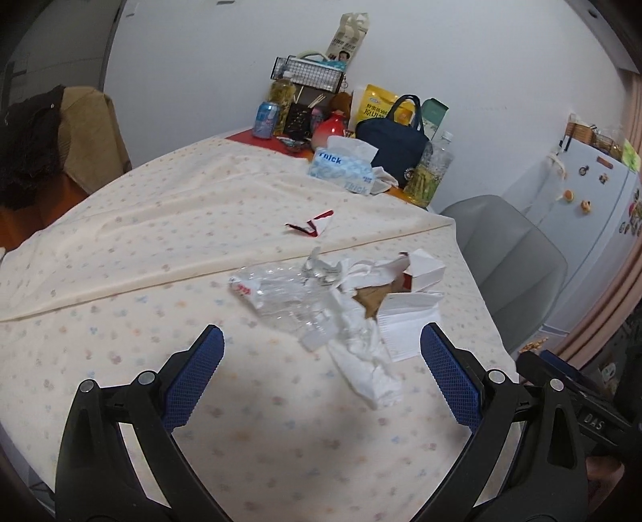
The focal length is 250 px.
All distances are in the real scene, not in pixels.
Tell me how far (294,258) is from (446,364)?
22.8 cm

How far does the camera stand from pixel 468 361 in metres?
0.075

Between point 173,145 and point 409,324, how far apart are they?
1.326 meters

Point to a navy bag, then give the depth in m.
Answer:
(395, 141), 0.637 m

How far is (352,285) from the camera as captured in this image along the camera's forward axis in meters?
0.244

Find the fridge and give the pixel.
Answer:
(594, 225)

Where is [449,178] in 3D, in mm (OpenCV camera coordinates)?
(598, -366, 1001)

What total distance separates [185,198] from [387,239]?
1.062ft

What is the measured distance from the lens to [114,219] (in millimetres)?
211

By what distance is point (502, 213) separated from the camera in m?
0.620

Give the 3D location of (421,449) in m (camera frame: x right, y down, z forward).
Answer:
(0.086, 0.164, 0.150)

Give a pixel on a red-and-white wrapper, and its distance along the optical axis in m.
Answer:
(313, 225), 0.341 m

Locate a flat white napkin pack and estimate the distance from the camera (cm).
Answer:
(407, 327), 26.2 cm

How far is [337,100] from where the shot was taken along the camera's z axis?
0.813m

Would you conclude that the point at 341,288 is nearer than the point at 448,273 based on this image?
Yes

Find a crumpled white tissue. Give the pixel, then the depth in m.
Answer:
[363,361], 0.208 m

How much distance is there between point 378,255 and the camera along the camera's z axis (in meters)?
0.363

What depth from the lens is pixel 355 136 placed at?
747mm

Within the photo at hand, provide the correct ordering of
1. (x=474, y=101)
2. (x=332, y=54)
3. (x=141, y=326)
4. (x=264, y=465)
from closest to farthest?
(x=264, y=465), (x=141, y=326), (x=332, y=54), (x=474, y=101)

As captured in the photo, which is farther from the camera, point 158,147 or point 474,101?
point 158,147

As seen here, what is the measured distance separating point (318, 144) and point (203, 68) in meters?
0.772

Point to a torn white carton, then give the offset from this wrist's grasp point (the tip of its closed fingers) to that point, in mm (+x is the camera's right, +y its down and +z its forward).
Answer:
(421, 269), offset (102, -23, 103)

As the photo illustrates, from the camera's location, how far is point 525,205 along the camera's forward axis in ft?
3.119
